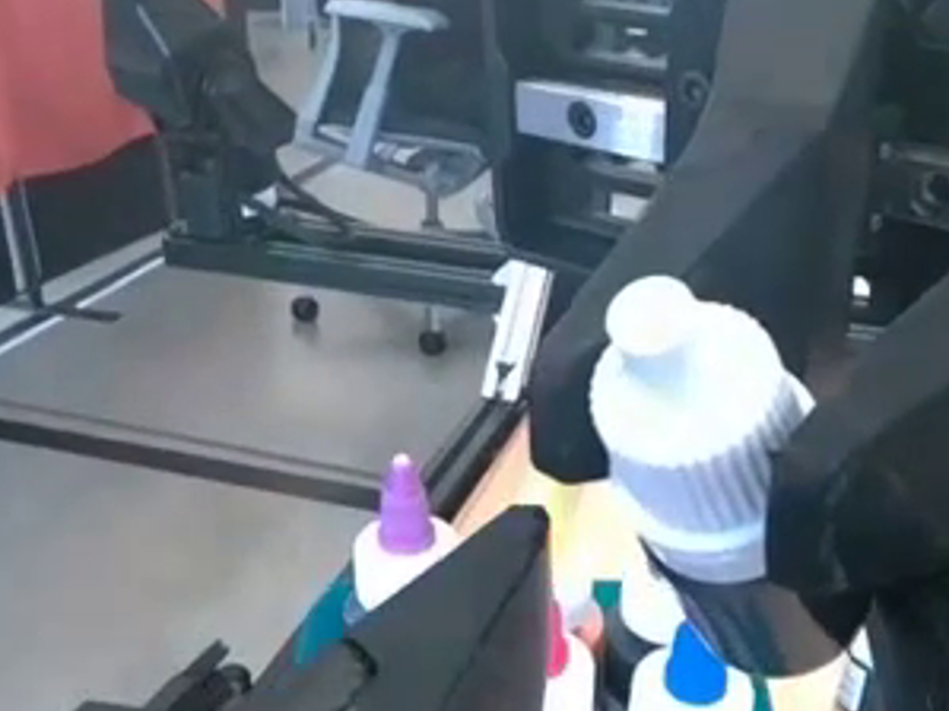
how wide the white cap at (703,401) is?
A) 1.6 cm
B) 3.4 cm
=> A
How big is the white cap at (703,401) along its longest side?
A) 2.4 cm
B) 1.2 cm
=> A
